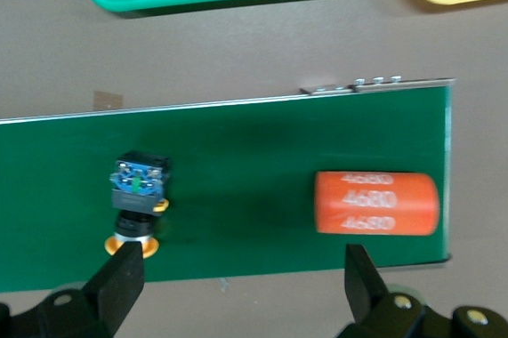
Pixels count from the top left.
Q: Would moving the gripper right in the camera's view bring it closer to the orange cylinder seen at (355, 202)?
A: Yes
Q: Which way should the gripper move sideways to back away from the orange cylinder seen at (355, 202), right or left, from the camera's view?
A: Left
